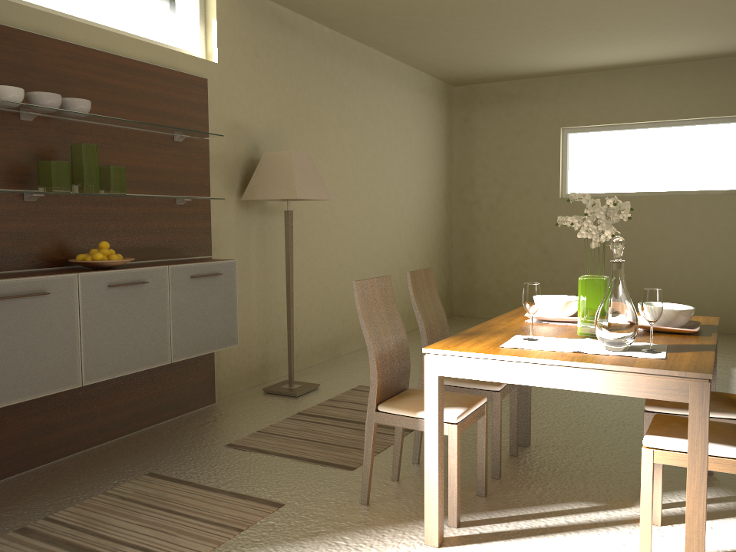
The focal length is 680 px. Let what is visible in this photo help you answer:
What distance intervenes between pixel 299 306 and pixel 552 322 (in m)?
2.94

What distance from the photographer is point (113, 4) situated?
410 cm

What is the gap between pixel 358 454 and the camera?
3.75 meters

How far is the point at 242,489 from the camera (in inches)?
129

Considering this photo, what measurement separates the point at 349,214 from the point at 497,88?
10.6 feet

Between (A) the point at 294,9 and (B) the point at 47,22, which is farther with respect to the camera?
(A) the point at 294,9

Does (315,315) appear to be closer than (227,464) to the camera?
No

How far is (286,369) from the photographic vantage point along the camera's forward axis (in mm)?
5649

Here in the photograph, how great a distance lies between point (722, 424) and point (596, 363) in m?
0.72

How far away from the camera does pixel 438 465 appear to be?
2654 millimetres

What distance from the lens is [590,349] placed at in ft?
8.42

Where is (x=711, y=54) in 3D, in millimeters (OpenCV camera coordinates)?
(3617, -2331, 7194)

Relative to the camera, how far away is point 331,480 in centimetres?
337

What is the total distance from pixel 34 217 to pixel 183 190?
1.11 meters

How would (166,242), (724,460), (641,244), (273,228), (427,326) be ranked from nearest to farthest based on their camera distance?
(724,460)
(427,326)
(166,242)
(273,228)
(641,244)

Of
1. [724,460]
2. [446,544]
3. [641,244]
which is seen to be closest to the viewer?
[724,460]

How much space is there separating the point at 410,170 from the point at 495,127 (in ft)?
5.23

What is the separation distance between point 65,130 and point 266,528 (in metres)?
2.34

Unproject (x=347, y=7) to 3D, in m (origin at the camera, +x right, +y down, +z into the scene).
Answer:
(-0.17, -2.16, 5.47)

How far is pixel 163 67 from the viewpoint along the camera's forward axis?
4.27 m

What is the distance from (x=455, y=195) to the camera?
890cm

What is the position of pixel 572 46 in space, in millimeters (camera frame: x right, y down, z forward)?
(2034, -2286, 6787)

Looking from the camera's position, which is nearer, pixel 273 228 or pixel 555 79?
pixel 273 228
